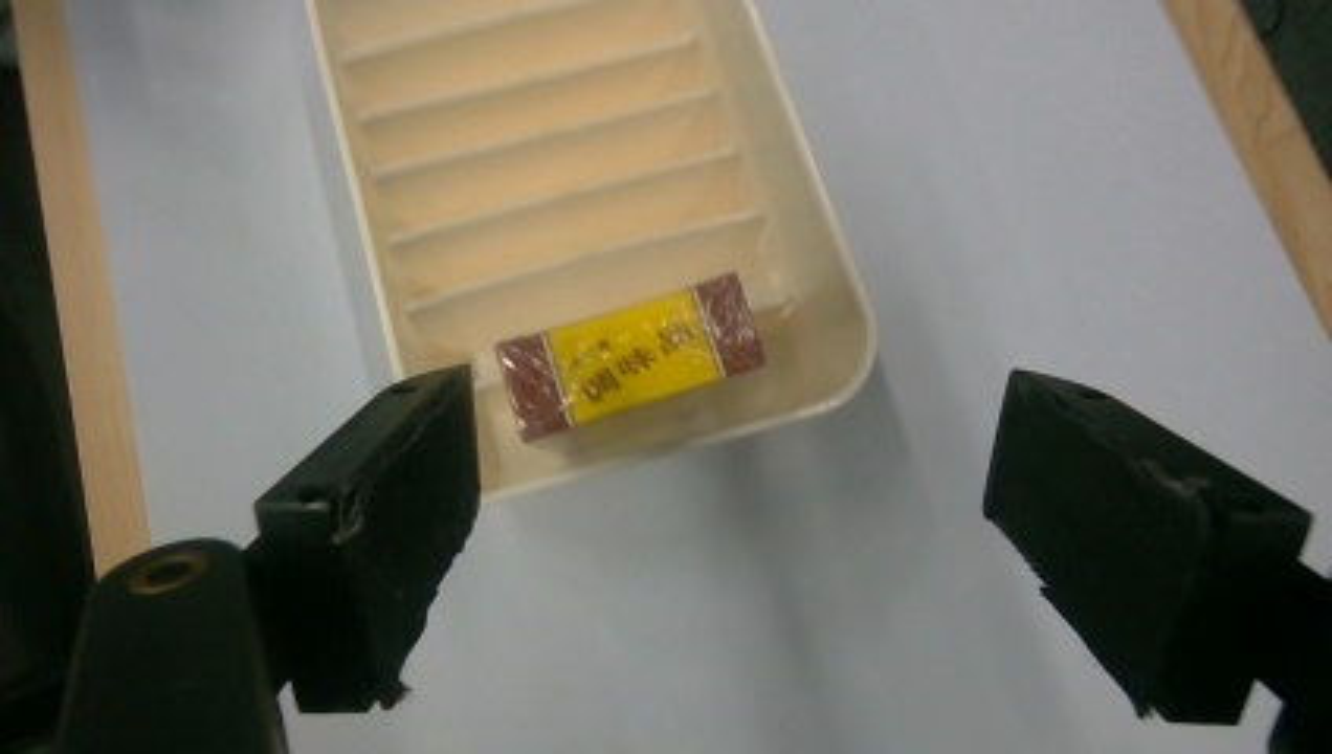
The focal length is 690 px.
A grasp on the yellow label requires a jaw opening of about 21 millimeters.
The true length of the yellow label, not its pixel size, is 35 millimeters.
